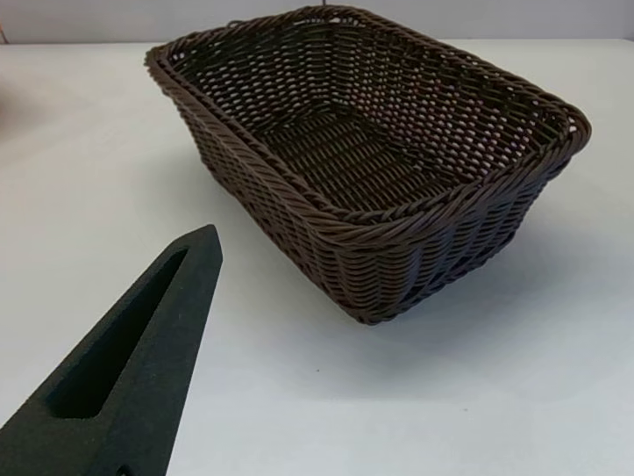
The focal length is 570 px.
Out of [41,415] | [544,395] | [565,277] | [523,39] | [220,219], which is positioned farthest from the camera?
[523,39]

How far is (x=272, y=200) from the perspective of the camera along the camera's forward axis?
32.9cm

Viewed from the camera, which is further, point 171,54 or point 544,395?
point 171,54

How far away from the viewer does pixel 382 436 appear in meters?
0.272

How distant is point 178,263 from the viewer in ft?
0.364

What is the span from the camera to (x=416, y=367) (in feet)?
0.986

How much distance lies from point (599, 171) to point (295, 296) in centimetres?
25.7

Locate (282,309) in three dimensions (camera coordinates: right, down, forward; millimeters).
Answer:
(-20, 44, 346)

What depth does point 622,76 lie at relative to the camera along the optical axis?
0.543 metres

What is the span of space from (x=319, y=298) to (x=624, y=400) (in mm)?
180

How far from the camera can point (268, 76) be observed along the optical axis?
485 millimetres

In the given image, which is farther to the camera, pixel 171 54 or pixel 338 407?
pixel 171 54

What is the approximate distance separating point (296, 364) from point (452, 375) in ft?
0.279

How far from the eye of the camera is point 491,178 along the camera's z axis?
285 millimetres

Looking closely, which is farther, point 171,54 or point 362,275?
point 171,54

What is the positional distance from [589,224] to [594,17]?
0.363 m

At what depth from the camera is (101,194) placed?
46.5 centimetres

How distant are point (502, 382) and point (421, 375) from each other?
0.043 metres

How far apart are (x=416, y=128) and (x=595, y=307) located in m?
0.195

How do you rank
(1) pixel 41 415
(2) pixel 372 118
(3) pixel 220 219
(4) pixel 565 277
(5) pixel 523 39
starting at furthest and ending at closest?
1. (5) pixel 523 39
2. (2) pixel 372 118
3. (3) pixel 220 219
4. (4) pixel 565 277
5. (1) pixel 41 415

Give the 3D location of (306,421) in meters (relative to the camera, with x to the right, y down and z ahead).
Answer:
(-0.005, 0.093, 0.284)

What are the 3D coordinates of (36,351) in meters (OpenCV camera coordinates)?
(-0.161, 0.066, 0.344)

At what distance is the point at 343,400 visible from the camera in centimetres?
29.1
